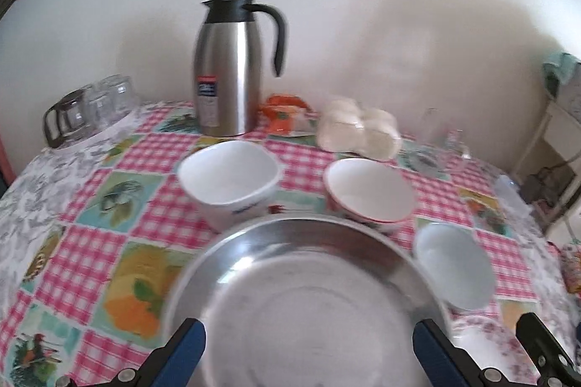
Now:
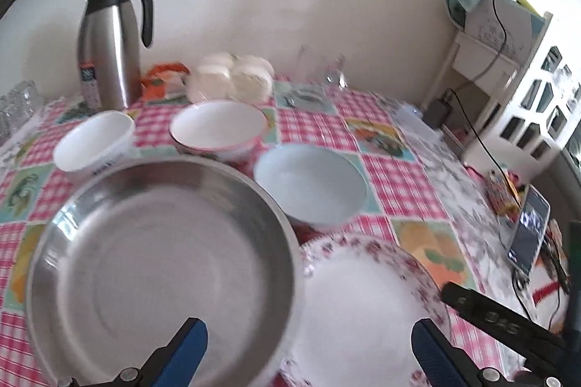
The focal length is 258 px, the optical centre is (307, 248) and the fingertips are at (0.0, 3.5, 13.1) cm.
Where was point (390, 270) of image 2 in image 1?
[497, 348]
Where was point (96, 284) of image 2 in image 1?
[247, 341]
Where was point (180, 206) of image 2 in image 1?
[340, 273]
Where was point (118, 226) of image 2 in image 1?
[272, 280]
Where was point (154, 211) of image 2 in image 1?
[312, 273]
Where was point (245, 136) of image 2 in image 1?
[403, 211]
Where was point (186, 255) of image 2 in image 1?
[348, 327]
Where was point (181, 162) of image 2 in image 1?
[355, 230]
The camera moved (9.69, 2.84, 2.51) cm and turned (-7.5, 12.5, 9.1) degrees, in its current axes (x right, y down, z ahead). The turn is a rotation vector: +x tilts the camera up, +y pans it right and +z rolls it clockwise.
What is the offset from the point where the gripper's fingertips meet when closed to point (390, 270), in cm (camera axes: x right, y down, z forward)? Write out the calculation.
In image 1: (497, 348)
Lens distortion: too large to triangulate
Depth ≈ 25.9 cm
Right of the camera ≈ 8.7 cm
Down from the camera ≈ 2.3 cm
Offset = (right, down, depth) - fingertips = (8.7, 2.3, 25.9) - (0.0, 3.5, 13.1) = (8.7, -1.2, 12.8) cm
Is that point where the fingertips would close? no
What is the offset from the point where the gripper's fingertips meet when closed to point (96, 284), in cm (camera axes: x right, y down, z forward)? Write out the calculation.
In image 1: (247, 341)
Lens distortion: too large to triangulate
Depth ≈ 15.4 cm
Right of the camera ≈ -17.0 cm
Down from the camera ≈ 2.9 cm
Offset = (right, down, depth) - fingertips = (-17.0, 2.9, 15.4) - (0.0, 3.5, 13.1) = (-17.0, -0.6, 2.3) cm
Is that point where the fingertips would close? no
